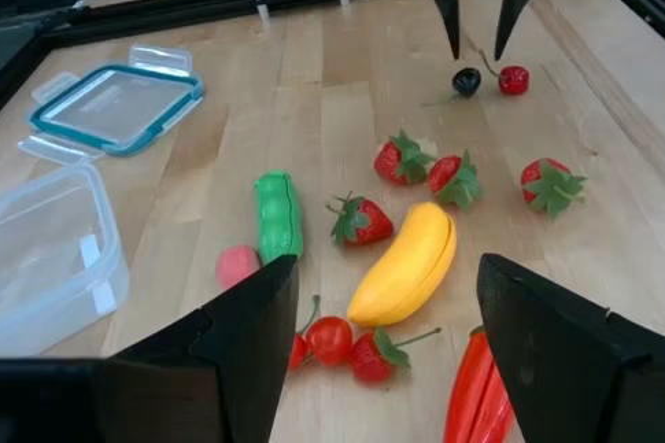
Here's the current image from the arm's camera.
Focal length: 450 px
Of the red chili pepper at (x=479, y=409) and the green pea pod, which would the gripper's fingertips have to travel farther to reach?

green pea pod

Vertically in the frame, which direction is the yellow banana from the strawberry at (x=553, y=187): down or up?

down

To reach the strawberry at (x=553, y=187), which way would the green pea pod need to slide across the image, right or left?

right

State whether the yellow banana appears to the left or right of the gripper in the photo.

right

